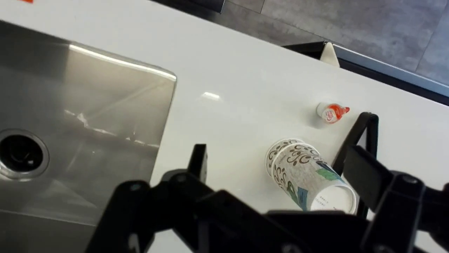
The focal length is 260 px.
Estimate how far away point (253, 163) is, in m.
0.445
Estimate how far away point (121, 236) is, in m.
0.081
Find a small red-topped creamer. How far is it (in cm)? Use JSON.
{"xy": [331, 112], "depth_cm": 40.9}
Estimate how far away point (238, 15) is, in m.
1.184
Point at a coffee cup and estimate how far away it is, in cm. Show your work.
Position in the image: (298, 168)
Edges: (292, 199), (329, 165)
Size in the image = sqrt((329 - 292)**2 + (199 - 165)**2) = 50 px
Real size ~ 7.0 cm
Distance = focal length * real size / size in the image = 260 * 7.0 / 50 = 36.4 cm
